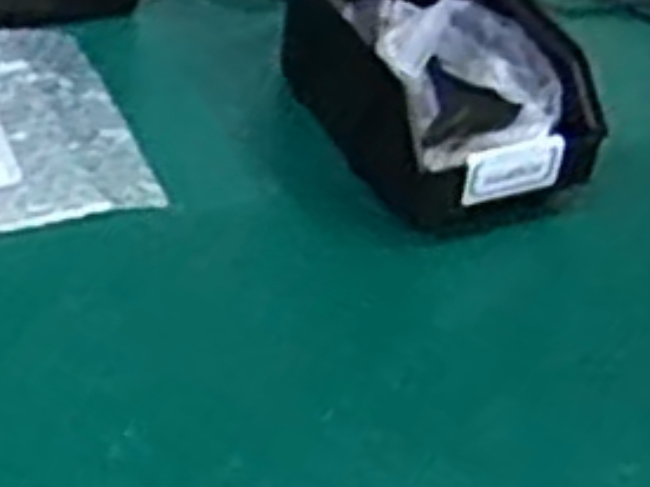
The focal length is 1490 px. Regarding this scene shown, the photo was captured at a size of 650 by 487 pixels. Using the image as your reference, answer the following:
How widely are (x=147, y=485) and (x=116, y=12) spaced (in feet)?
1.123

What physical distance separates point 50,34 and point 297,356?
0.270m

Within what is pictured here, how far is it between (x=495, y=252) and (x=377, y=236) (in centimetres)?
5.7

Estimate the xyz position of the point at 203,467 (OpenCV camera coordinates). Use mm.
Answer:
(-49, 89, 601)

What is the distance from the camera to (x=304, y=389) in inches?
24.97

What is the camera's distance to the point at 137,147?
752 mm

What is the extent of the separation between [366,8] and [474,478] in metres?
0.287

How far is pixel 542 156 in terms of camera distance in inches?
28.12

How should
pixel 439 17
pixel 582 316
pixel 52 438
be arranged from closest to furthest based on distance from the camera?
pixel 52 438, pixel 582 316, pixel 439 17

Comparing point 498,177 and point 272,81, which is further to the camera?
point 272,81

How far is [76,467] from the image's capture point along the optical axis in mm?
591

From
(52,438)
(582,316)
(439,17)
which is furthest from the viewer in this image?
(439,17)

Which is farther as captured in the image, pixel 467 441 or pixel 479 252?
pixel 479 252

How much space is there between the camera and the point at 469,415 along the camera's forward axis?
63.0cm

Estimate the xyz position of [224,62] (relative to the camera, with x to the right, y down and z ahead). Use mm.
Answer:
(-55, -100, 820)

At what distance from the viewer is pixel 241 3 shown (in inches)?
33.49

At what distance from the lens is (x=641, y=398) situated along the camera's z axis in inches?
25.50

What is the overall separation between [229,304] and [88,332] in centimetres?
6.4

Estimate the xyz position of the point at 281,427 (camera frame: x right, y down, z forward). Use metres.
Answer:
(-0.018, 0.076, 0.623)

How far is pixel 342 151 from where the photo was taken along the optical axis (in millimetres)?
753

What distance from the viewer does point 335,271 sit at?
26.99 inches

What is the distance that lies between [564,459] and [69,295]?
8.82 inches

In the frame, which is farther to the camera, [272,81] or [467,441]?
[272,81]
